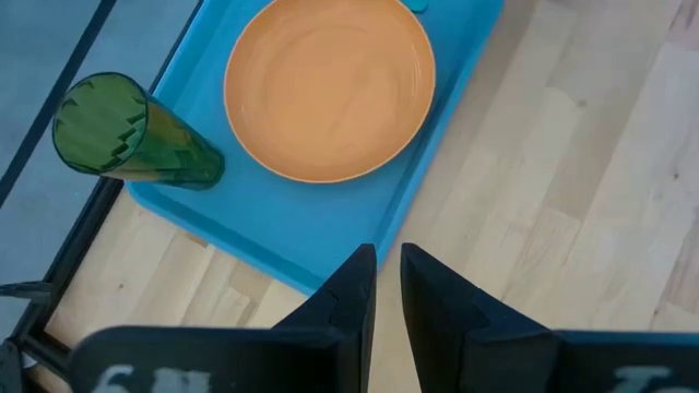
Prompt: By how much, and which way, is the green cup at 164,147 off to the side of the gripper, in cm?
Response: left: 18.1

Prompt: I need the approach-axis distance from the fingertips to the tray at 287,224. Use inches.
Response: 11.4

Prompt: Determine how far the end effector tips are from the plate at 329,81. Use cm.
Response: 36.6

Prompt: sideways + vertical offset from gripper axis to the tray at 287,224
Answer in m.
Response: left: 0.088 / down: 0.115

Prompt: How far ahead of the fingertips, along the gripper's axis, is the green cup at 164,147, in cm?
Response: 21.8

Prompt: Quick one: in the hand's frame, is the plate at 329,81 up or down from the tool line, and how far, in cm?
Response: up: 4.5

